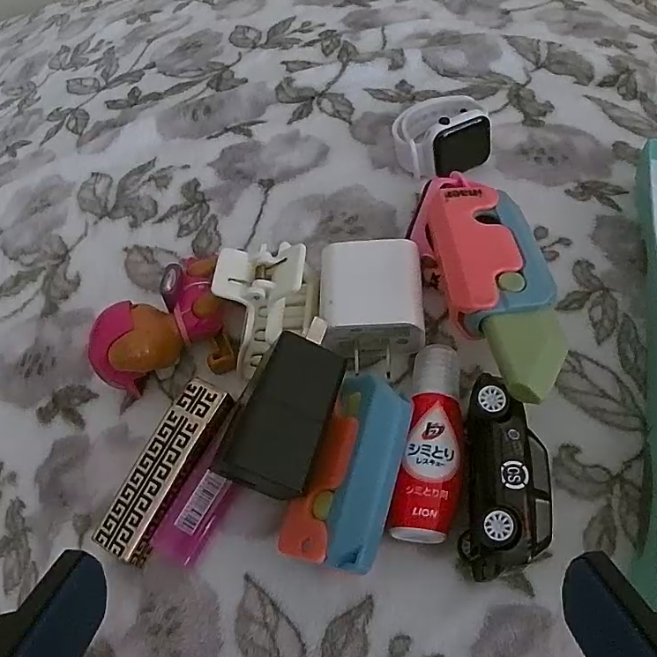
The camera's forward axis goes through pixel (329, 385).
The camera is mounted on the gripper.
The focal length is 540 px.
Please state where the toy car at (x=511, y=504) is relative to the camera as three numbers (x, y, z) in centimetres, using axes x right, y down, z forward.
5.7, 3.3, 16.3
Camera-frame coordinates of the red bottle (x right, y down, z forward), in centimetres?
3.5, 2.0, 18.5
